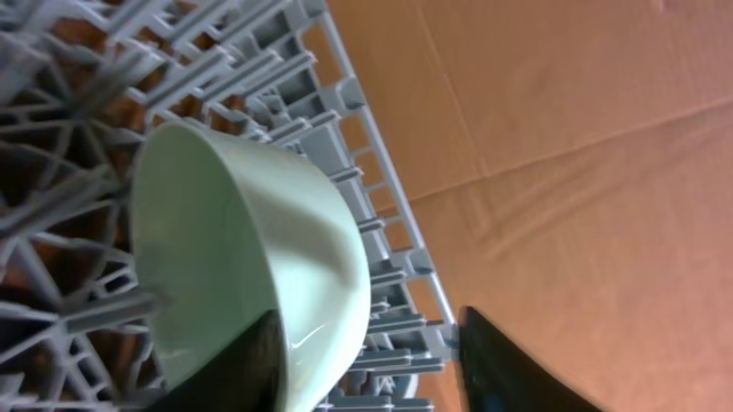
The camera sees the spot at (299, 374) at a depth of 0.10 meters.
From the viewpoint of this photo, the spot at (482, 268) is 0.48 meters away.
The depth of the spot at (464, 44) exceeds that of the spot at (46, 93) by 0.19 meters.
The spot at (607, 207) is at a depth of 0.40 meters.
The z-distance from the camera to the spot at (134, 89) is 0.25 meters.
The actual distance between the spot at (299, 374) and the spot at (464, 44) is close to 0.40 meters.
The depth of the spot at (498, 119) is 0.42 meters.
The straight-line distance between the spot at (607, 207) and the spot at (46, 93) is 0.49 meters.
